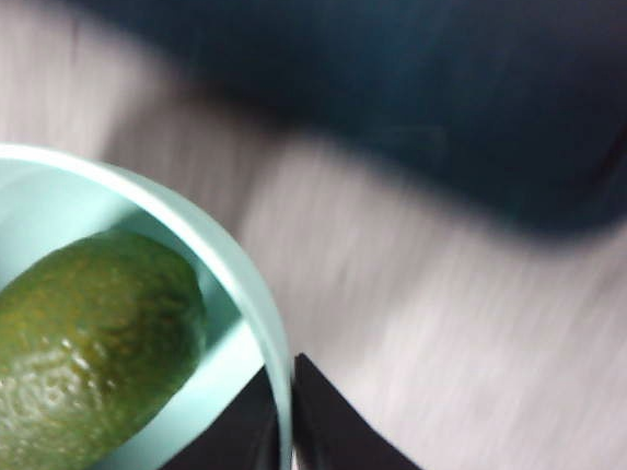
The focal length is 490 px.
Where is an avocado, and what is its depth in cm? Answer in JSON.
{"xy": [69, 353], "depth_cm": 11.1}
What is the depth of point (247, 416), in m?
0.090
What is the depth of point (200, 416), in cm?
15.1
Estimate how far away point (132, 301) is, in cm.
12.0
